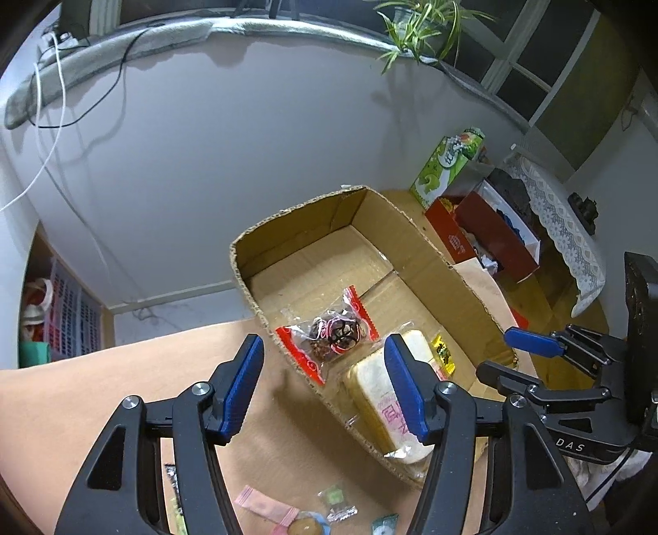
the camera and the spot at [149, 189] less than 0.2 metres apart?
(a) Yes
(b) No
Answer:
(b)
What depth would a depth sensor at the camera report for the spot at [500, 114]?
(a) 0.359 metres
(b) 0.570 metres
Answer:
(b)
Depth of the spot at [421, 384] from the viewer?
(a) 0.150 metres
(b) 0.080 metres
Answer:
(b)
Is the gap between the camera and the spot at [137, 332] smaller than 0.4 metres?
(a) No
(b) Yes
Answer:
(a)
